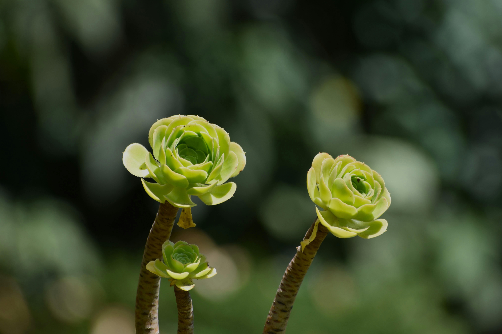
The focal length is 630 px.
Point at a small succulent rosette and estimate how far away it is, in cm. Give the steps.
Position in the image: (186, 163)
Edges: (123, 156), (242, 168)
Size in pixels = √((242 - 123)² + (168 - 156)²) = 120 px
Physical size ≈ 9.8 cm
Distance = focal length · physical size / size in pixels = 630 · 9.8 / 120 = 51.5 cm
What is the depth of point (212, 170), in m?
0.504
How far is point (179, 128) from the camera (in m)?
0.511
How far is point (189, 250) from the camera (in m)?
0.516
